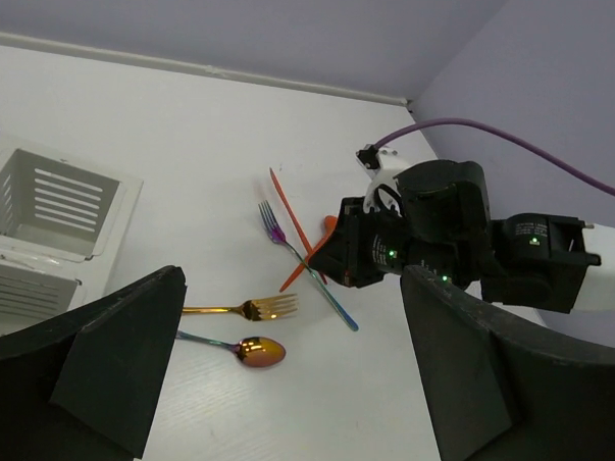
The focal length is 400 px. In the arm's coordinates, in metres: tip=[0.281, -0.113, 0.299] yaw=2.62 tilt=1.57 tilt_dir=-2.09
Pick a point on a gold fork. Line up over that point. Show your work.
Gold fork: at (267, 308)
Going straight down, the gripper lands at: (144, 429)
Error right in the image ≈ 0.107 m
Error up in the image ≈ 0.143 m
Image right, in the arm's axes = (cos(yaw), sin(yaw)) = (cos(2.62), sin(2.62)) = (-0.867, 0.498)
Image up, in the arm's axes = (-sin(yaw), cos(yaw)) = (-0.498, -0.867)
Move = error right × image right + error up × image up = 0.107 × (-0.867, 0.498) + 0.143 × (-0.498, -0.867) = (-0.164, -0.071) m
New position = tip + move = (0.281, -0.113) + (-0.164, -0.071) = (0.117, -0.184) m
Distance to move = √((-0.164)² + (-0.071)²) = 0.179 m
Lined up to begin with (within 0.02 m)? 0.179 ≥ 0.02, so no
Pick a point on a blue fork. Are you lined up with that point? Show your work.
Blue fork: at (274, 232)
Going straight down, the gripper lands at: (144, 429)
Error right in the image ≈ 0.107 m
Error up in the image ≈ 0.255 m
Image right, in the arm's axes = (cos(yaw), sin(yaw)) = (cos(2.62), sin(2.62)) = (-0.867, 0.498)
Image up, in the arm's axes = (-sin(yaw), cos(yaw)) = (-0.498, -0.867)
Move = error right × image right + error up × image up = 0.107 × (-0.867, 0.498) + 0.255 × (-0.498, -0.867) = (-0.220, -0.168) m
New position = tip + move = (0.281, -0.113) + (-0.220, -0.168) = (0.061, -0.281) m
Distance to move = √((-0.220)² + (-0.168)²) = 0.277 m
Lined up (within 0.02 m)? 0.277 ≥ 0.02, so no
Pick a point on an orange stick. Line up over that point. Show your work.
Orange stick: at (276, 183)
Going straight down, the gripper lands at: (144, 429)
Error right in the image ≈ 0.103 m
Error up in the image ≈ 0.342 m
Image right, in the arm's axes = (cos(yaw), sin(yaw)) = (cos(2.62), sin(2.62)) = (-0.867, 0.498)
Image up, in the arm's axes = (-sin(yaw), cos(yaw)) = (-0.498, -0.867)
Move = error right × image right + error up × image up = 0.103 × (-0.867, 0.498) + 0.342 × (-0.498, -0.867) = (-0.260, -0.245) m
New position = tip + move = (0.281, -0.113) + (-0.260, -0.245) = (0.021, -0.358) m
Distance to move = √((-0.260)² + (-0.245)²) = 0.357 m
Lined up to begin with (within 0.02 m)? 0.357 ≥ 0.02, so no
